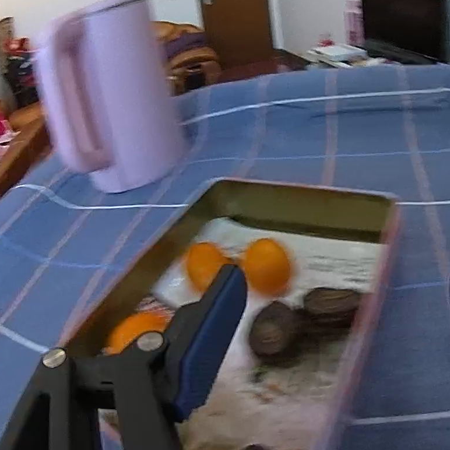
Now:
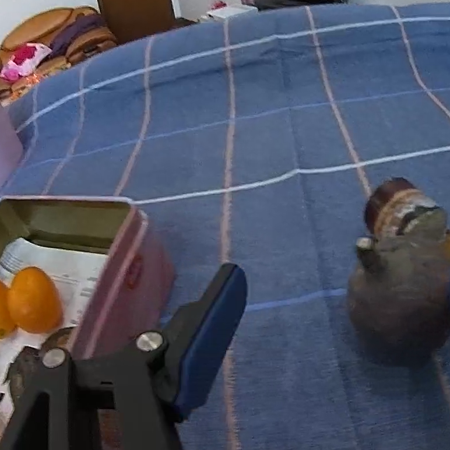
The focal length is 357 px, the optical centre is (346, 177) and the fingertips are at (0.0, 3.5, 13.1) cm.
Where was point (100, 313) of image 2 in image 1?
[387, 279]
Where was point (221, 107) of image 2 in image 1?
[400, 140]
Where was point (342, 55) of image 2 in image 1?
out of view
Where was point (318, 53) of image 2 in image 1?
out of view
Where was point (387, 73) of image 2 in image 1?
out of view
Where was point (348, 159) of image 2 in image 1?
out of view
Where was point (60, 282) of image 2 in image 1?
[290, 256]
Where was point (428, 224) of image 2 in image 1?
out of view
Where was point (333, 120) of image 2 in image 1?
out of view
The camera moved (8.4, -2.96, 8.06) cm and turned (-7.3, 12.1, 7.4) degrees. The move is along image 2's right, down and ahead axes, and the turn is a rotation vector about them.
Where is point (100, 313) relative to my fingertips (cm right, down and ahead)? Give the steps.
Same point in image 1: (387, 279)
Lens distortion: too large to triangulate
Depth ≈ 11.1 cm
Right of the camera ≈ -9.9 cm
Down from the camera ≈ 5.5 cm
From the fingertips = (right, down, depth) − fingertips = (-9.9, 5.5, 11.1) − (0.0, 3.5, 13.1) = (-9.9, 2.0, -2.0) cm
Between the fingers? no
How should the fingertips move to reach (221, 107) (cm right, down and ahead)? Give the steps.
Same point in image 1: (400, 140)
Lens distortion: too large to triangulate
Depth ≈ 30.6 cm
Right of the camera ≈ -11.4 cm
Down from the camera ≈ -6.3 cm
From the fingertips = (right, down, depth) − fingertips = (-11.4, -6.3, 30.6) − (0.0, 3.5, 13.1) = (-11.4, -9.8, 17.5) cm
Between the fingers? no
